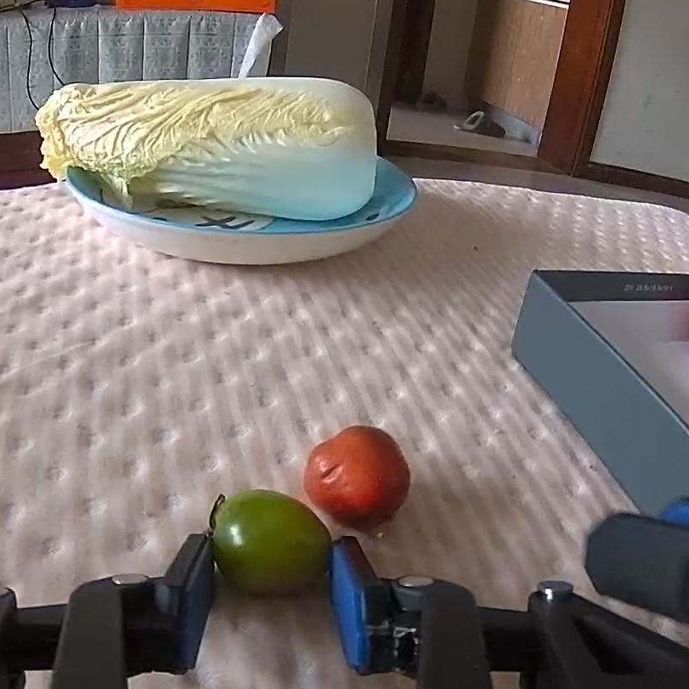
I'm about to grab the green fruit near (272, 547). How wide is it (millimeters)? About 29 millimeters.
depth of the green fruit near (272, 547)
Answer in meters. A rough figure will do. About 0.15 meters.
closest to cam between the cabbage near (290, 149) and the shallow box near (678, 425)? The shallow box.
